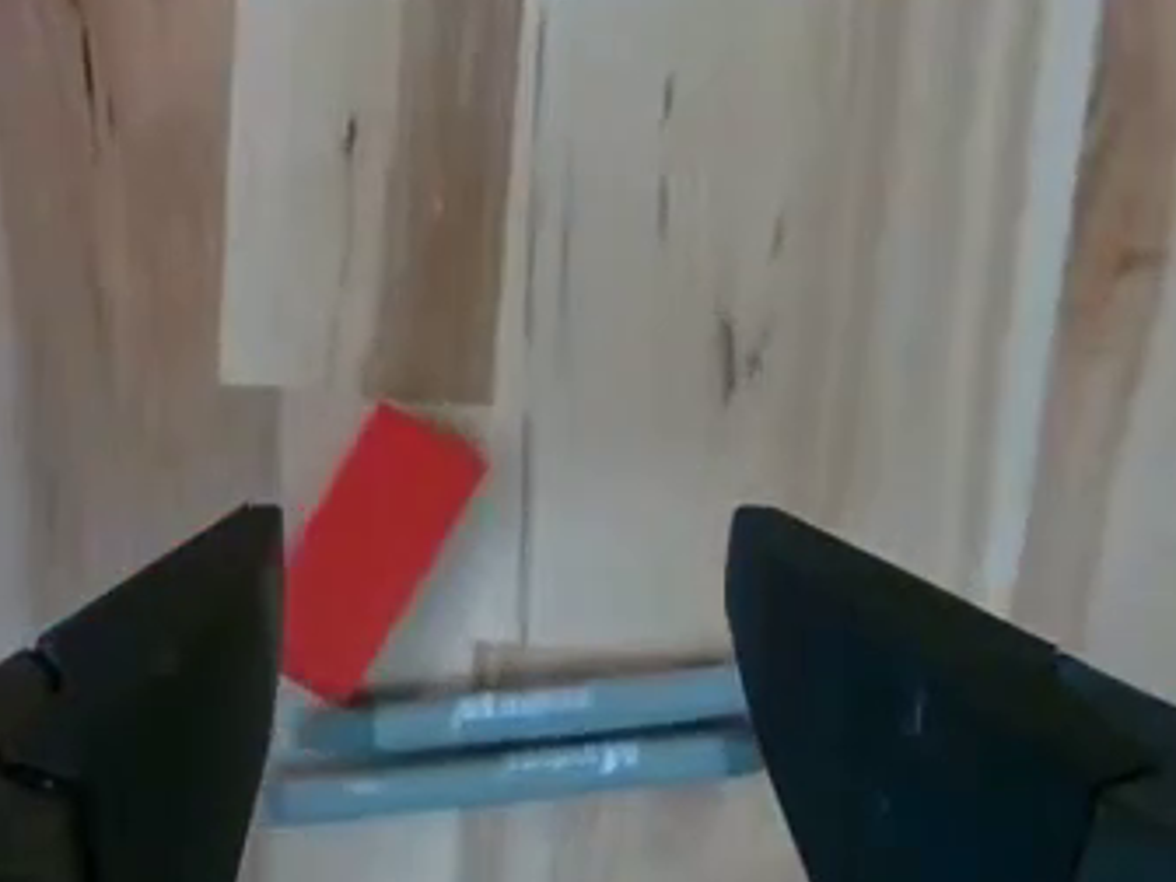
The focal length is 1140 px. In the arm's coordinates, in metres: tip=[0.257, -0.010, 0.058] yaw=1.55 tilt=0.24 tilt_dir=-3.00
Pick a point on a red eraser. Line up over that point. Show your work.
Red eraser: at (411, 467)
Spot straight below the gripper: (509, 436)
Offset right in the picture ≈ -0.015 m
Offset up in the picture ≈ -0.004 m
Picture right, in the arm's axes = (cos(yaw), sin(yaw)) = (cos(1.55), sin(1.55)) = (0.021, 1.000)
Picture up, in the arm's axes = (-sin(yaw), cos(yaw)) = (-1.000, 0.021)
Move = offset right × picture right + offset up × picture up = -0.015 × (0.021, 1.000) + (-0.004) × (-1.000, 0.021) = (0.004, -0.015) m
New position = tip + move = (0.257, -0.010) + (0.004, -0.015) = (0.261, -0.025) m
Length of the move = √(0.004² + (-0.015)²) = 0.016 m
Lined up to begin with (within 0.02 m)? 0.016 < 0.02, so yes
